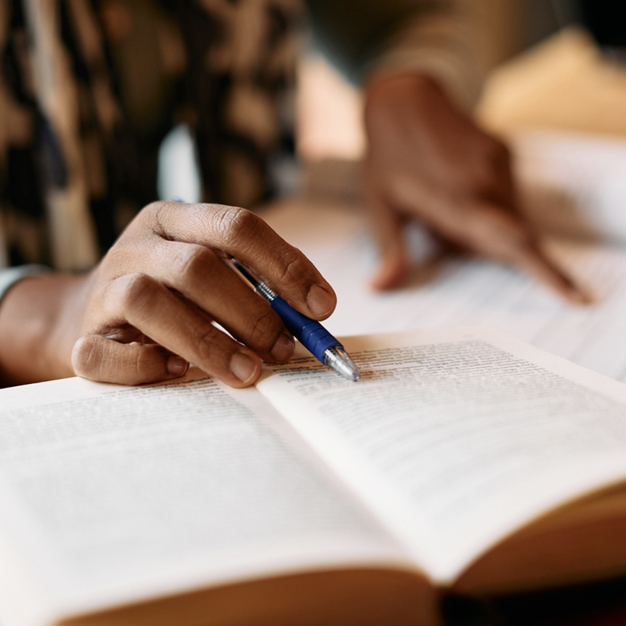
Is the separation between the blue pen at pixel 305,329 and the camera under 20cm? Return a boolean.
=> False
Is the separation between the pen grip at pixel 305,329 and the camera under 30cm? Return a boolean.
=> False
Is the separation between pixel 300,394 and the camera under 80cm? Return a boolean.
=> True
Is the separation between pixel 454,455 and the camera under 68cm? Return a boolean.
=> True
Is the separation between pixel 619,390 and the camera under 17cm? Return a boolean.
=> False
Is the separation between pixel 473,289 and the camera under 100cm? Return a boolean.
=> True
What's the length of the vector from pixel 300,394 to the blue pen at pixel 305,329 in cm? Digits only.
=> 3.6
If I drew a straight line from pixel 473,289 to the pen grip at pixel 305,329, how long would it be in cm? Digits only.
=> 22.7
